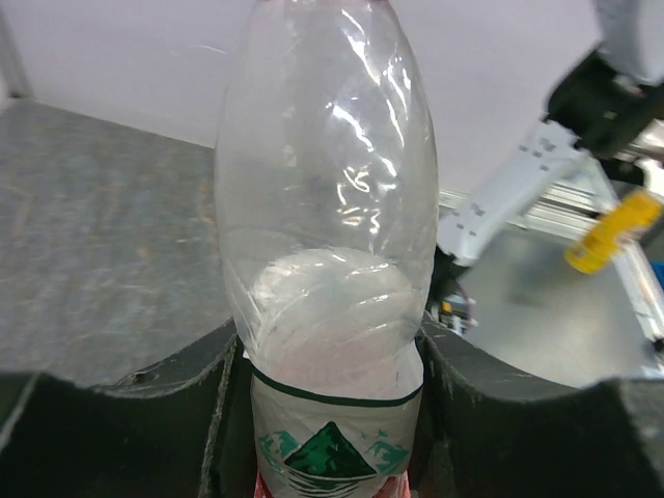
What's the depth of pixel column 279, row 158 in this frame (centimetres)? The estimated depth of pixel column 279, row 158 from the camera is 8.8 centimetres.
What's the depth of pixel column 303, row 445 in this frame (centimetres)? The estimated depth of pixel column 303, row 445 from the camera is 8.7 centimetres.
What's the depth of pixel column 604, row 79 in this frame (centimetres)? The estimated depth of pixel column 604, row 79 from the camera is 40.7 centimetres.
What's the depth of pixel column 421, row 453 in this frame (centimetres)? The estimated depth of pixel column 421, row 453 from the camera is 9.5 centimetres.
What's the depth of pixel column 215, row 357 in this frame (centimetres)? The estimated depth of pixel column 215, row 357 from the camera is 8.7 centimetres.
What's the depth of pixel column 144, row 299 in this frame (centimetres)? The estimated depth of pixel column 144, row 299 from the camera is 54.9 centimetres.
